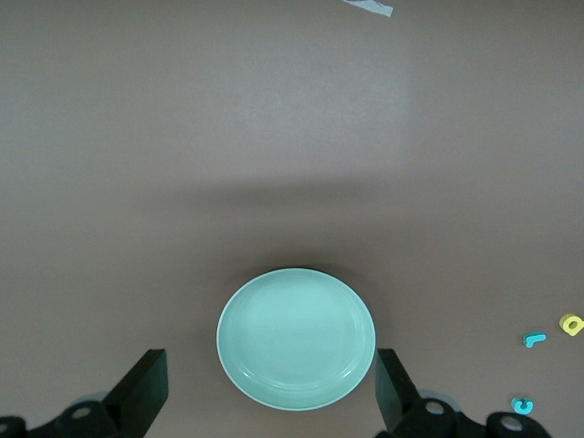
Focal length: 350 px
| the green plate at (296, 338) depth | 461mm. |
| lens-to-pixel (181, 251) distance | 443mm. |
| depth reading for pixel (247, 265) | 446mm. |
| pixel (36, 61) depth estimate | 394mm. |
